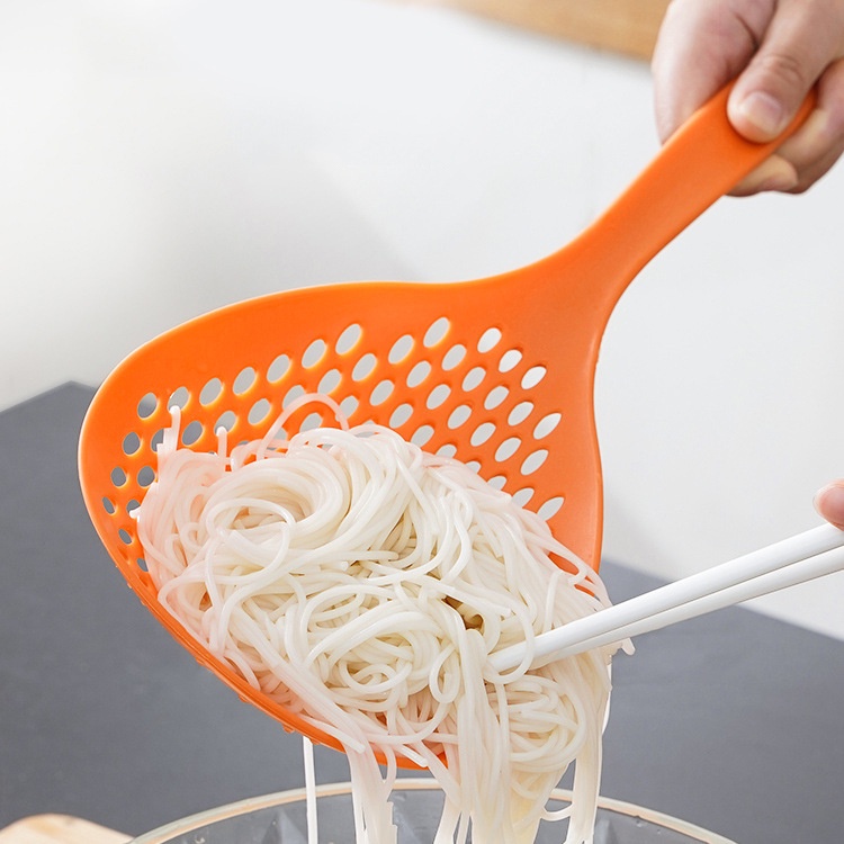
- How much distance separates the camera from the plastic kitchen utensil seen at x=412, y=366?
- about 65.2 centimeters
